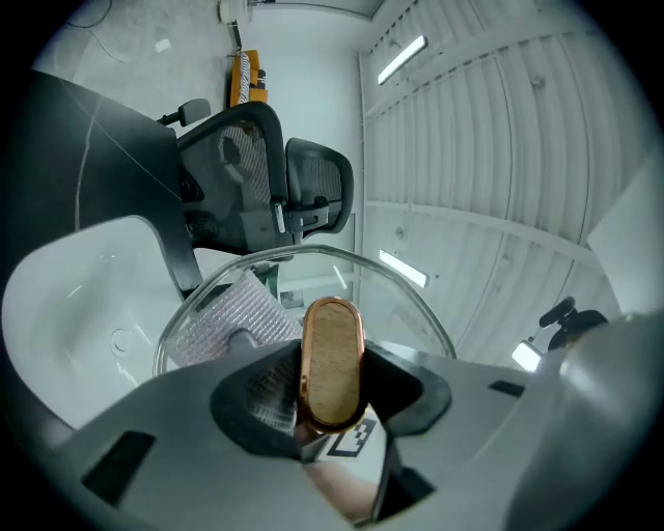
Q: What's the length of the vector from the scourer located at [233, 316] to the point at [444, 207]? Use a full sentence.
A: Measured in 3D, the distance from the scourer located at [233, 316] to the point at [444, 207] is 83.6 inches.
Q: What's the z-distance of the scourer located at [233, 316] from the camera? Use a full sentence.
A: From the lens, the scourer located at [233, 316] is about 5.3 inches away.
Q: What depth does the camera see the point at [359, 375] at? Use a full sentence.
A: From the lens, the point at [359, 375] is about 3.4 inches away.
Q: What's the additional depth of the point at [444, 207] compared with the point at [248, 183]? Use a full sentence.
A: Depth-wise, the point at [444, 207] exceeds the point at [248, 183] by 47.8 inches.
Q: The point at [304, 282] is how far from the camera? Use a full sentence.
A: Looking through the camera, the point at [304, 282] is about 151.8 inches away.
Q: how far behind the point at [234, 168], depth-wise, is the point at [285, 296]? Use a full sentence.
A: The distance from the camera to the point at [285, 296] minus the distance to the point at [234, 168] comes out to 145.1 inches.
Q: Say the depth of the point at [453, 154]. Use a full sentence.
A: Measured from the camera, the point at [453, 154] is 52.8 inches away.
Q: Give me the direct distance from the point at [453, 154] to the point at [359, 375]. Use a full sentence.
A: The segment joining the point at [453, 154] and the point at [359, 375] has a length of 92.4 inches.
